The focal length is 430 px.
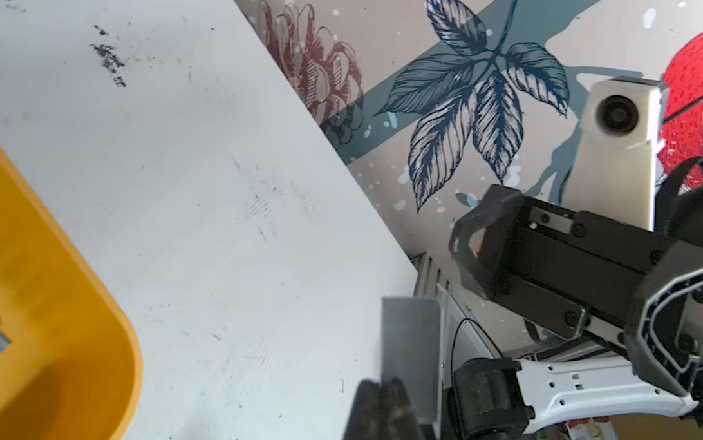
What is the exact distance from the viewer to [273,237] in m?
0.530

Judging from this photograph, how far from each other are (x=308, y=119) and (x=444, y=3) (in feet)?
0.888

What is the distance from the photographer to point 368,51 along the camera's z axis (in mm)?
681

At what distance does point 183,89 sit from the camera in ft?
1.641

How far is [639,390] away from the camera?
49.5 cm

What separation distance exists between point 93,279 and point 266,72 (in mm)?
444

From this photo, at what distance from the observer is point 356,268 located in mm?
643

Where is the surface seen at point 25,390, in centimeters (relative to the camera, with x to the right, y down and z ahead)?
(-19.9, 9.4, 29.8)

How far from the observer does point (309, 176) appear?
0.638 metres

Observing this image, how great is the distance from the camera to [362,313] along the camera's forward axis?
2.008ft

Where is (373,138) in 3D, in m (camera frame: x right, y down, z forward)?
(0.041, -0.138, 0.760)

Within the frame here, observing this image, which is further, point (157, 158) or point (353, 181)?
point (353, 181)

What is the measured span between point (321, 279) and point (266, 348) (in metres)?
0.127

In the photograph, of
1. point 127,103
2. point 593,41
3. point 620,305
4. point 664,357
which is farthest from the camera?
point 593,41

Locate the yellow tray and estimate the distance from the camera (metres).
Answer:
(111,342), 0.296 metres

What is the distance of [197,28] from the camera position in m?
0.561

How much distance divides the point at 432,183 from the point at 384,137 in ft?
0.377

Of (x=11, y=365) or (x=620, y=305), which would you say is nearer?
(x=620, y=305)
